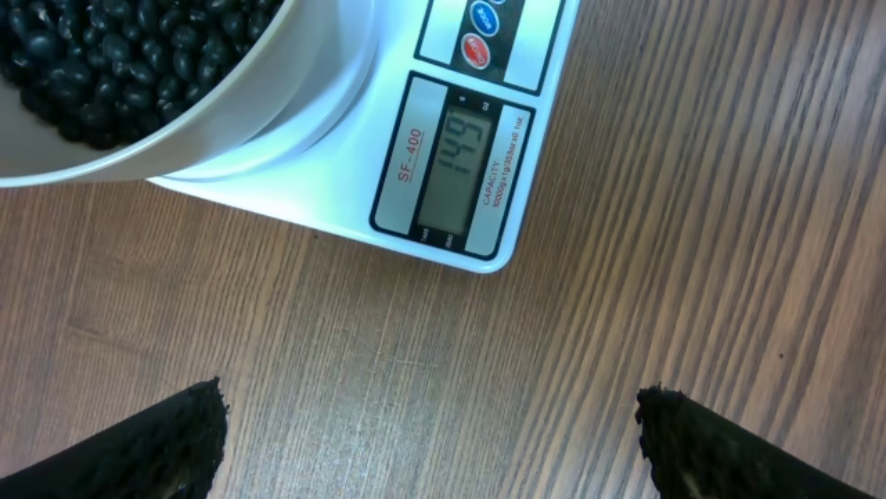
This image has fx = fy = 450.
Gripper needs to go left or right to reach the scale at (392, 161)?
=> left
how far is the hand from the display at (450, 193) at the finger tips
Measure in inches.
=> 4.3 in
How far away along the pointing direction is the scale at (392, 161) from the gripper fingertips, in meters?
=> 0.112 m
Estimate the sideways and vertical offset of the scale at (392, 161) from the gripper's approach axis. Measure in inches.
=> 0.8 in left and 0.9 in up
